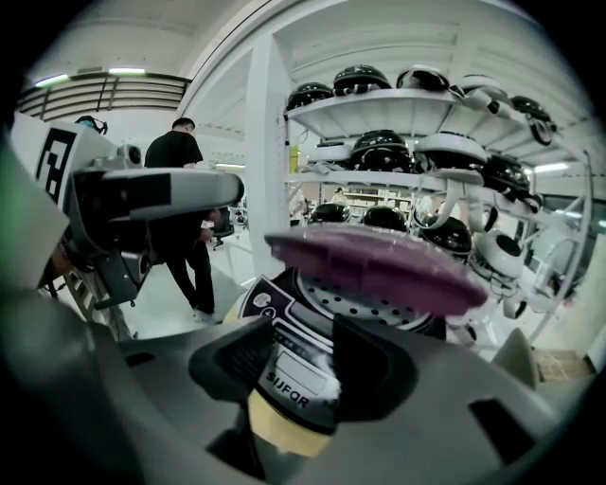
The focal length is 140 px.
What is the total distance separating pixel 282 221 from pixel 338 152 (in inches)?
22.77

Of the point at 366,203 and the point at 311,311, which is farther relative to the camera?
the point at 366,203

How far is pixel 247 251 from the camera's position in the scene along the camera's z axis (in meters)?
1.52

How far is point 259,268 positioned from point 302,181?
2.421 feet

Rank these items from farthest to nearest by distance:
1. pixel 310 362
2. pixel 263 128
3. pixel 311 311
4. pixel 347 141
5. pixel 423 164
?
pixel 347 141 > pixel 263 128 > pixel 423 164 > pixel 311 311 > pixel 310 362

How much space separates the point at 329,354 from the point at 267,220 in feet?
2.94

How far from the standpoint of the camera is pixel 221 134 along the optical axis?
2.33 m

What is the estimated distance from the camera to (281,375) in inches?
3.31

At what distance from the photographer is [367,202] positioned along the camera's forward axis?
4.89 metres

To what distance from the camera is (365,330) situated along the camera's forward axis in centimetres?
6.8

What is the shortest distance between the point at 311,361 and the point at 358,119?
1.17 m

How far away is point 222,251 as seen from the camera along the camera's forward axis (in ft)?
10.75

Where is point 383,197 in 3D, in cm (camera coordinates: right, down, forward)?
(284.6, -167.1, 459.0)

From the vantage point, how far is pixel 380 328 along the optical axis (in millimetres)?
66

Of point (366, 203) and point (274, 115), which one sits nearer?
point (274, 115)

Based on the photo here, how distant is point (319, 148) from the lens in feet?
2.40

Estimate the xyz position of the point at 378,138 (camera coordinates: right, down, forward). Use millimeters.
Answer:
(346, -493, 535)
